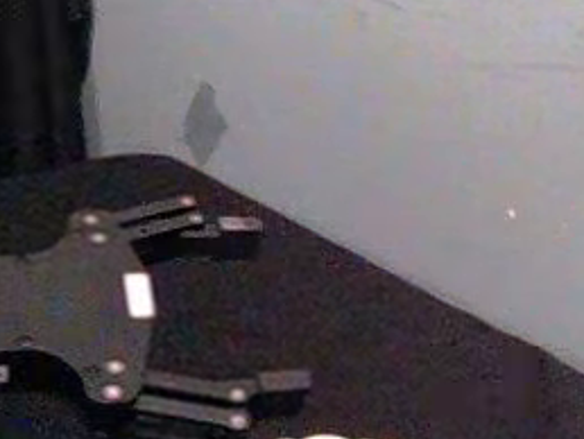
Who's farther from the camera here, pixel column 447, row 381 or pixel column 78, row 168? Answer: pixel column 78, row 168
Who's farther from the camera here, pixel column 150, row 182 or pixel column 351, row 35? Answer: pixel column 150, row 182
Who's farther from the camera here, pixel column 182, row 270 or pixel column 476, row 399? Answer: pixel column 182, row 270
